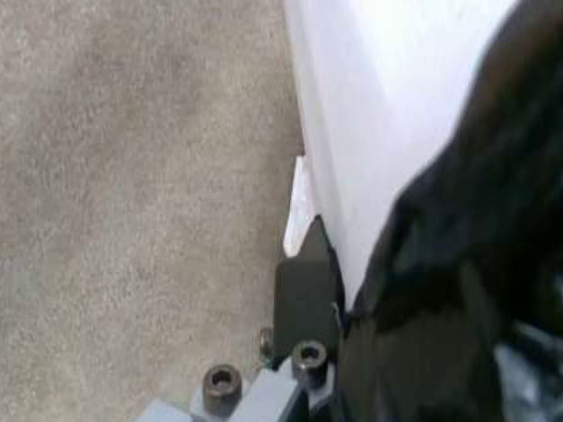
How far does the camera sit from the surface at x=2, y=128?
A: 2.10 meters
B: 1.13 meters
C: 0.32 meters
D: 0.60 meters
C
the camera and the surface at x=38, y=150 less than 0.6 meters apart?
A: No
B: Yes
B
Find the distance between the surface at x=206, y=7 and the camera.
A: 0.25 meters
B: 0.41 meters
B
